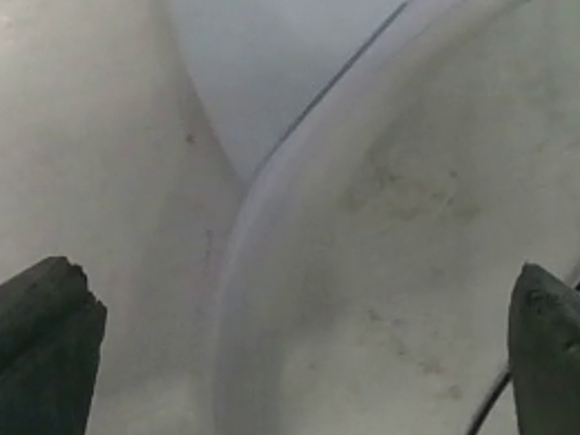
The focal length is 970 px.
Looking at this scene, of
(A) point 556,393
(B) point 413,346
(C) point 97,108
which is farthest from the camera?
(B) point 413,346

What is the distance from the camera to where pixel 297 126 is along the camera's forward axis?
17.5 centimetres

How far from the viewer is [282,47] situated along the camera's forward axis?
6.89 inches

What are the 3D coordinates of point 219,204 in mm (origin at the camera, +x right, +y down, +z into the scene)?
(-13, -3, 180)

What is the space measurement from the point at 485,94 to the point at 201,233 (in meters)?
0.061

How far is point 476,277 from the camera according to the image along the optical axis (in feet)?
0.638

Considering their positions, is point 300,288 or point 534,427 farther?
point 300,288

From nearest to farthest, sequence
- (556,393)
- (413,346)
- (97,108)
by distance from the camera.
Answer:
(556,393) → (97,108) → (413,346)

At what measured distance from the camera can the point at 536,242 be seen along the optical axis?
7.68 inches

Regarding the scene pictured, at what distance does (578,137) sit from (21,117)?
0.107 metres

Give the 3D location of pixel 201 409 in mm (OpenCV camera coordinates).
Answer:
(-17, 37, 189)

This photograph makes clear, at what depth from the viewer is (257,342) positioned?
0.185 meters

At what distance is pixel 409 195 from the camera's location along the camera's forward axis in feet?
0.614

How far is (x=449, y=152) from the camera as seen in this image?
18.7 centimetres

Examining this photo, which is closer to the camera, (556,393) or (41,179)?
(556,393)

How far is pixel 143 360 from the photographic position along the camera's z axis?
185 millimetres

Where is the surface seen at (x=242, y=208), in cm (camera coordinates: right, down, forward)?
(-0.9, -0.2, 18.1)

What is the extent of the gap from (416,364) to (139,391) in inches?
2.17

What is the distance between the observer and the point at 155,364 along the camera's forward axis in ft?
0.608

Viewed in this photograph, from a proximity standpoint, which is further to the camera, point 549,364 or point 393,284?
point 393,284

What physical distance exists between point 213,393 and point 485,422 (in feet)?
0.193

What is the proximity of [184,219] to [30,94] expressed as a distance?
0.035 metres

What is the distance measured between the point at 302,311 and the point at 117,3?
0.221ft
